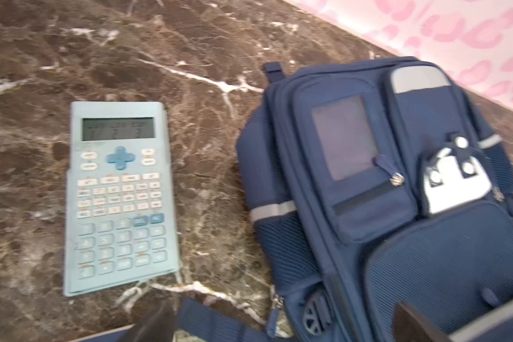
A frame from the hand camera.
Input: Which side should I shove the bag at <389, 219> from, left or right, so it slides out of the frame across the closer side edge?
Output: Left
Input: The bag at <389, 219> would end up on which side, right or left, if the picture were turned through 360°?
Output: Right
